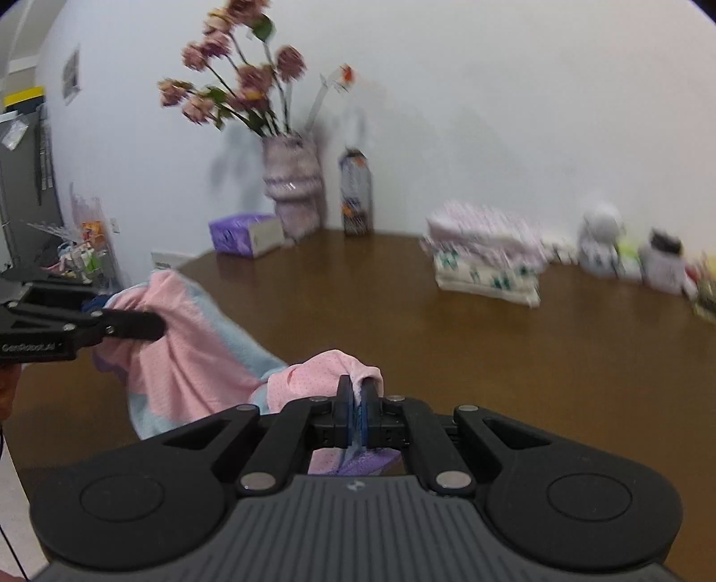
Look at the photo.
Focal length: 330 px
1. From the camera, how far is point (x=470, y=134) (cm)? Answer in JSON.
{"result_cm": 58.0}
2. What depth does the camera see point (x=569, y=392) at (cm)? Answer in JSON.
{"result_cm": 28.2}
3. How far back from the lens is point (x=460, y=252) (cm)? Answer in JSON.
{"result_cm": 45.5}
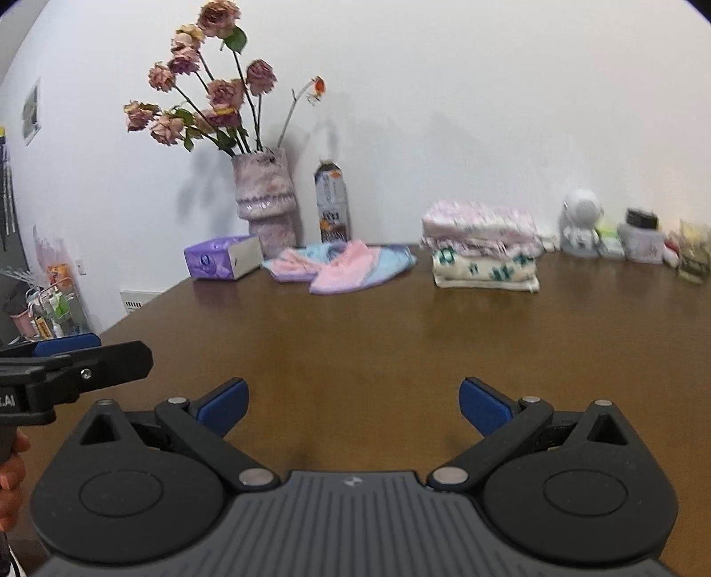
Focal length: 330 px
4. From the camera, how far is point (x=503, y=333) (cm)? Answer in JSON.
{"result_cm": 34.4}
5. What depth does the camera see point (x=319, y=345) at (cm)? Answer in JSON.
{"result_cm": 36.8}
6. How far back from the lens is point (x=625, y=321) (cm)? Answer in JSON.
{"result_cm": 32.0}
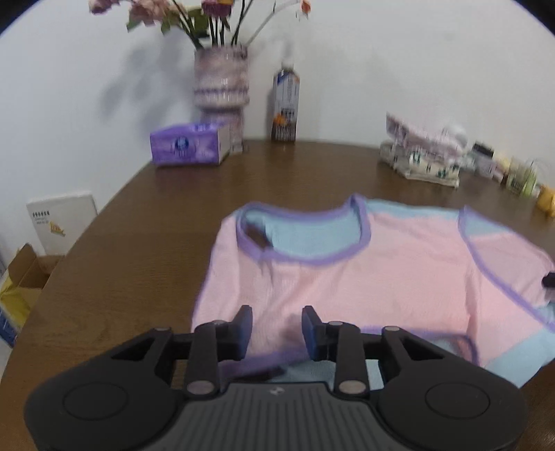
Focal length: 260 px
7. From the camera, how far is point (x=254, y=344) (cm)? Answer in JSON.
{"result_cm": 16.5}
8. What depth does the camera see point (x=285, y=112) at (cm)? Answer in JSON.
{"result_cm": 54.3}
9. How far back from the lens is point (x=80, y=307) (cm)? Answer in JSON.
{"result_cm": 17.8}
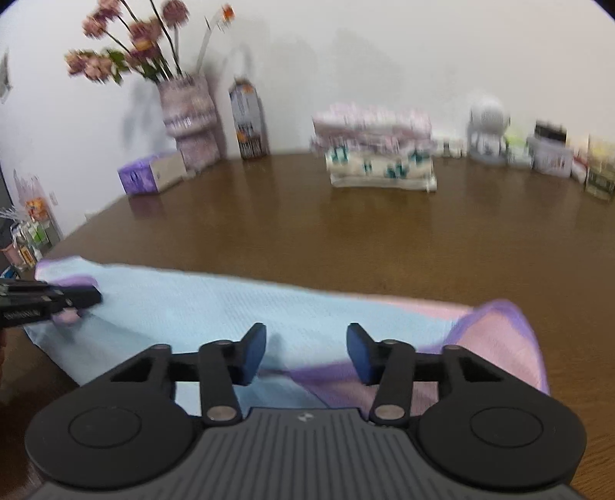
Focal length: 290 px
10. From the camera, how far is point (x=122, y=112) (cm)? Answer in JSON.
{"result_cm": 72.0}
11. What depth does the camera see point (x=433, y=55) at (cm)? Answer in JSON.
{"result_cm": 43.6}
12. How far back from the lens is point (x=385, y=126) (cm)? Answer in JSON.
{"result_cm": 34.2}
